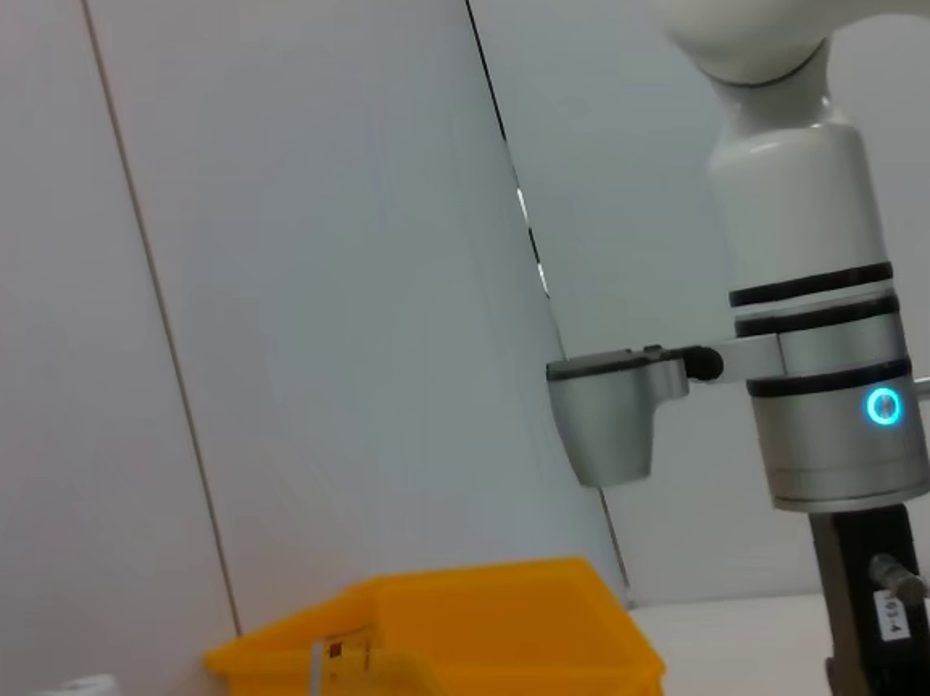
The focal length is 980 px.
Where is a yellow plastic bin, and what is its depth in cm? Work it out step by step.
Position in the image: (535, 627)
Opposite edges: (266, 627), (635, 627)
Span in the image = 635 - 266 = 369 px
Actual span ~ 22.5 cm
Distance = focal length * actual span / span in the image = 980 * 22.5 / 369 = 59.8 cm
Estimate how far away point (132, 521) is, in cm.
56.6
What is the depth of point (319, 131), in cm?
75.0
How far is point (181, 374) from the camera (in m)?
0.612
